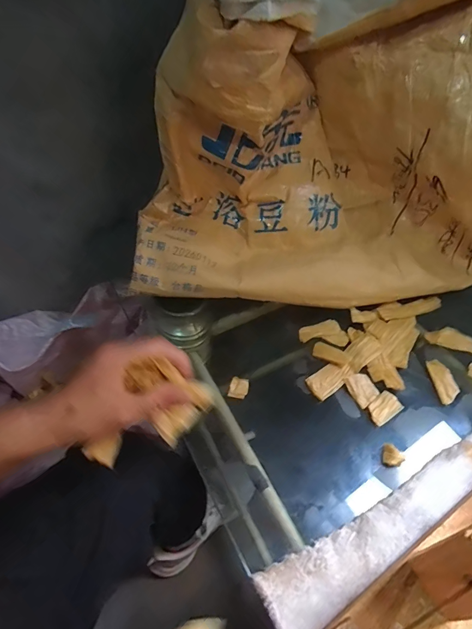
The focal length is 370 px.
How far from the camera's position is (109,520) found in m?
0.328

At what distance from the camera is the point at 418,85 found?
1.244 feet

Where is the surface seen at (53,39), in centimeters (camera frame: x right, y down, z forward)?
(-18.7, -28.1, 37.5)

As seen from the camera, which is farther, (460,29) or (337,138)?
(337,138)

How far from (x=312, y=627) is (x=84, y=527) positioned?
200 mm

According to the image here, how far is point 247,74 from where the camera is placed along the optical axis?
327 mm

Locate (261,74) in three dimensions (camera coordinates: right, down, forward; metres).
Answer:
(0.023, -0.217, 0.332)

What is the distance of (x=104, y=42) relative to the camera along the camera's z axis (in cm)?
44.6

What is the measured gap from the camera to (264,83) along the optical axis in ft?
1.112

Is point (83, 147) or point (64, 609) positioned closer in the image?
point (64, 609)

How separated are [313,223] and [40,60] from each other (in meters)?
0.347

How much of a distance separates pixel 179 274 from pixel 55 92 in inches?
9.48

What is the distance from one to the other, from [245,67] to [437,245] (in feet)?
1.084

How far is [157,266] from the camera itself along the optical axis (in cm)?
44.4

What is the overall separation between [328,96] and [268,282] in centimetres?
24.4

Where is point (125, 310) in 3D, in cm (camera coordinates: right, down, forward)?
(-19.1, -0.6, 63.1)

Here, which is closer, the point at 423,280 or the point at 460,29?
the point at 460,29

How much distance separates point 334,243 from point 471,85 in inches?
8.07

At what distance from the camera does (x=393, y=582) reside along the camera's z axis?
0.282 meters

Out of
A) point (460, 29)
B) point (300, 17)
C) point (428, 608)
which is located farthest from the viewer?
point (460, 29)

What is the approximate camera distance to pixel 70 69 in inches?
16.47

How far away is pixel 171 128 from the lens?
386 millimetres

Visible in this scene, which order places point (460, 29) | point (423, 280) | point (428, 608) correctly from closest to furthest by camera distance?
point (428, 608), point (460, 29), point (423, 280)
